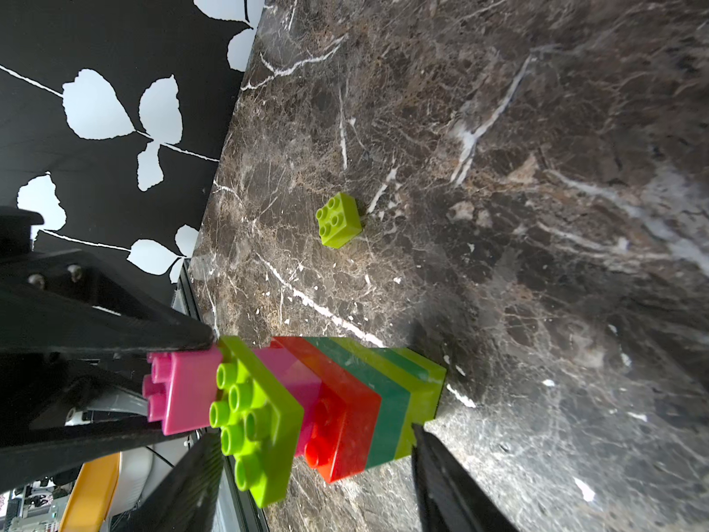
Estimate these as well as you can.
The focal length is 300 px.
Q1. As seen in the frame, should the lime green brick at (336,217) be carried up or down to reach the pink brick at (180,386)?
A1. down

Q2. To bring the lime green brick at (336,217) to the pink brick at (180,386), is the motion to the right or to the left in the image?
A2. left

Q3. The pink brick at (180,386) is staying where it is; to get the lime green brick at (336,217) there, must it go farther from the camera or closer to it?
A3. closer

